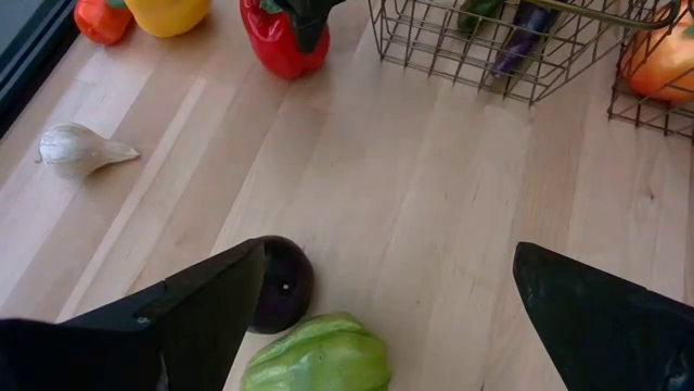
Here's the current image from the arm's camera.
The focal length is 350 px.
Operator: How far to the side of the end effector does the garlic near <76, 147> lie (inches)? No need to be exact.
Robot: left by 9 inches
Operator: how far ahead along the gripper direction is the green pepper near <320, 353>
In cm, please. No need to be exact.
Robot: ~8 centimetres
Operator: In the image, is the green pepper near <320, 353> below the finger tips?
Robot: yes
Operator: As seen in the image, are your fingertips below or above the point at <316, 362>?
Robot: above
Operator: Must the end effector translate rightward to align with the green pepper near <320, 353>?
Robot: no
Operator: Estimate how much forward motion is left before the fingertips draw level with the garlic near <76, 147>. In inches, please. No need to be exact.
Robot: ~7 inches
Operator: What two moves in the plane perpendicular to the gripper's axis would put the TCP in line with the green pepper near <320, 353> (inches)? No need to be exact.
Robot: left by 1 inch and down by 4 inches
